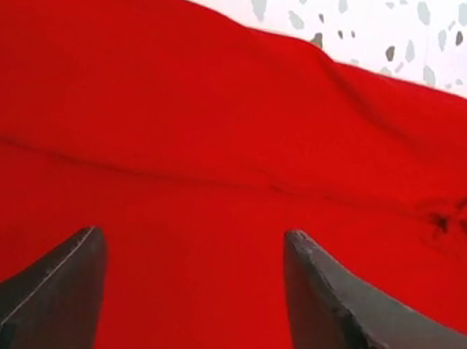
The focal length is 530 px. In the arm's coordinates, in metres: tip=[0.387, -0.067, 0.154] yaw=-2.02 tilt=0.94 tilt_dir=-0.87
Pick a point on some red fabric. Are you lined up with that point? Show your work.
Red fabric: pixel (71, 97)
Going straight down, the gripper lands at: (66, 193)
Offset right in the image ≈ 0.003 m
Offset up in the image ≈ 0.050 m
Image right, in the arm's axes = (cos(yaw), sin(yaw)) = (cos(-2.02), sin(-2.02)) = (-0.434, -0.901)
Image up, in the arm's axes = (-sin(yaw), cos(yaw)) = (0.901, -0.434)
Move = offset right × image right + offset up × image up = 0.003 × (-0.434, -0.901) + 0.050 × (0.901, -0.434) = (0.044, -0.024) m
Target = tip + move = (0.387, -0.067) + (0.044, -0.024) = (0.431, -0.091) m
Distance to move = √(0.044² + (-0.024)²) = 0.050 m
Lined up (within 0.02 m)? 0.050 ≥ 0.02, so no
